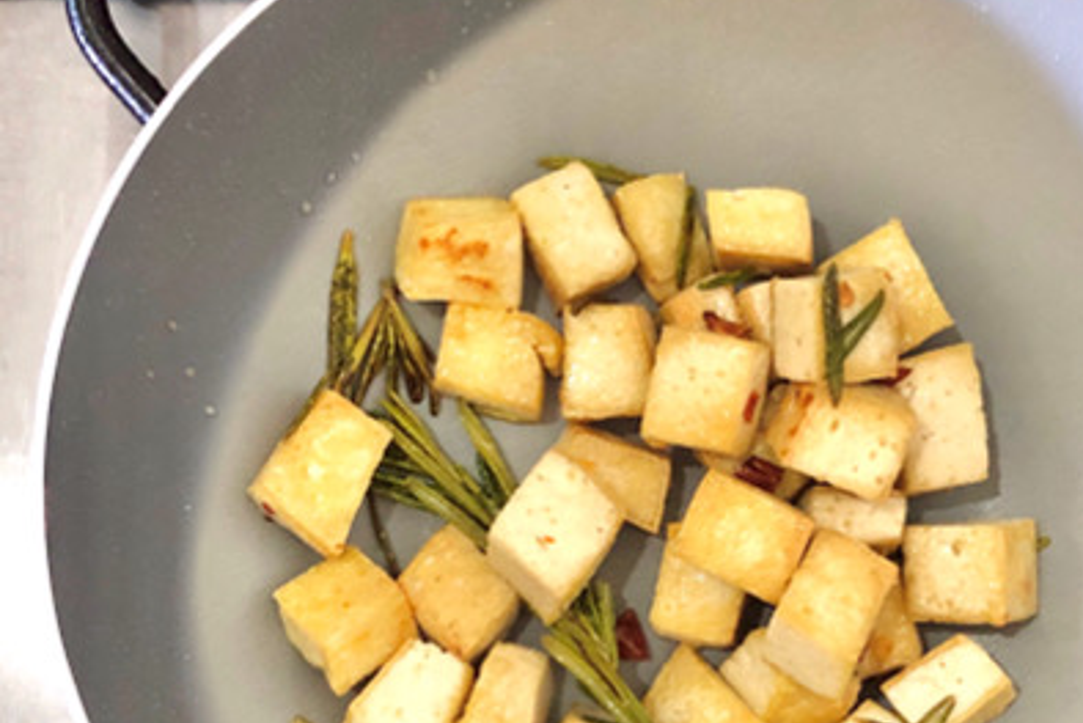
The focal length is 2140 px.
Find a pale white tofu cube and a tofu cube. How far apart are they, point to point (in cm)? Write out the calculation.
Pale white tofu cube: at (553, 534), depth: about 42.2 cm
Tofu cube: at (322, 471), depth: about 42.3 cm
Difference across the image: about 4.7 cm
Depth difference = 42.3 - 42.2 = 0.1 cm
Distance = sqrt(difference across the image^2 + depth difference^2) = sqrt(4.7^2 + 0.1^2) = 4.7 cm
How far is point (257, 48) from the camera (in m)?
0.414
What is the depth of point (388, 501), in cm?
44.1
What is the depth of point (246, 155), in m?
0.421
